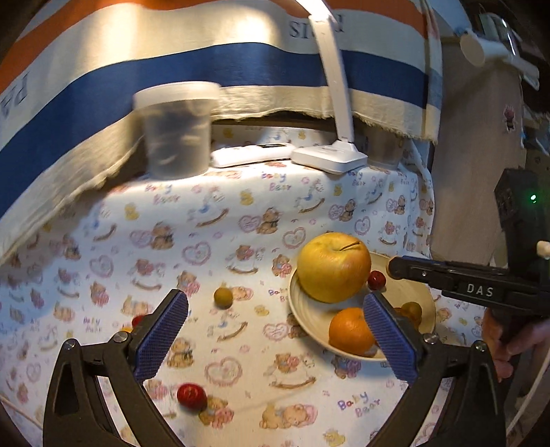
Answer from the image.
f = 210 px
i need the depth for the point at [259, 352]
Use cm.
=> 18.9 centimetres.
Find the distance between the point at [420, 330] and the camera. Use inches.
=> 7.4 inches.
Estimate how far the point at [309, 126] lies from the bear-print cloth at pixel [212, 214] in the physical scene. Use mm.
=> 256 millimetres.
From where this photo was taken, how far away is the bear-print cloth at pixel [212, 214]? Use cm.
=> 23.4 centimetres.
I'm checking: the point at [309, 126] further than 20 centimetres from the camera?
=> Yes.
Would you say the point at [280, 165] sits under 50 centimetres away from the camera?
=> Yes.
